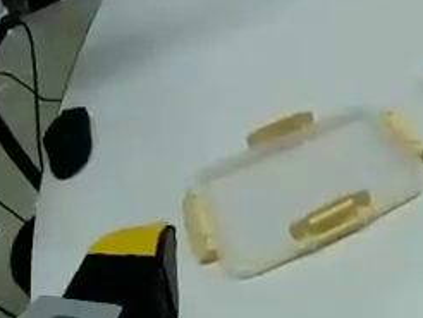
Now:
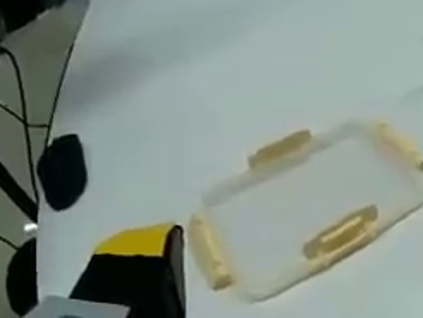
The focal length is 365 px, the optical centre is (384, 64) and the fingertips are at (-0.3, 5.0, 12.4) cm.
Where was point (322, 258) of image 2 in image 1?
[310, 240]
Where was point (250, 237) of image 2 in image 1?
[243, 215]
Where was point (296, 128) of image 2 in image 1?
[298, 109]
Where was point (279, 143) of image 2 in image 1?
[279, 123]
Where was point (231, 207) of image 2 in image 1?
[225, 183]
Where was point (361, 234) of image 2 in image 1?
[353, 218]
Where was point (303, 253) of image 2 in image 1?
[290, 233]
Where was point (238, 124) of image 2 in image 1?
[242, 103]
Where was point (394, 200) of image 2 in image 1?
[390, 187]
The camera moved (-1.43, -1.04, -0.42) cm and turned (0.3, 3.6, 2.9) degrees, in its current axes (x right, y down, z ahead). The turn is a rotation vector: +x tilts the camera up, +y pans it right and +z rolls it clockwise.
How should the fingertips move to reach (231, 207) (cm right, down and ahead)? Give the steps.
In image 1: (225, 183)
Lens distortion: too large to triangulate
Depth by eye ≈ 26.8 cm
Right of the camera ≈ -12.8 cm
Down from the camera ≈ 11.9 cm
From the fingertips = (right, down, depth) - fingertips = (-12.8, 11.9, 26.8) - (-0.3, 5.0, 12.4) = (-12.5, 6.9, 14.4) cm
Would closing now pinch that exact spot? no
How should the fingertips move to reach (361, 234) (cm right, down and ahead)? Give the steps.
In image 1: (353, 218)
Lens distortion: noticeable, but triangulation still works here
Without the rotation = (353, 218) rotated by (-0.3, -3.6, -2.9) degrees = (338, 223)
Parallax in x = 338 - 361 = -23 px
Pixels from centre = 338 - 384 = -46 px
Depth = (focal length · move right - pixels from centre · move ahead) / parallax = (365 · (-1.43) - (-46) · (-0.42)) / (-23) = (-521.95 - 19.32) / (-23) = -541.27 / (-23) = 23.5 cm
Right of the camera ≈ -1.6 cm
Down from the camera ≈ 11.9 cm
From the fingertips = (right, down, depth) - fingertips = (-1.6, 11.9, 23.5) - (-0.3, 5.0, 12.4) = (-1.3, 6.9, 11.1) cm
Would closing now pinch that exact spot? no
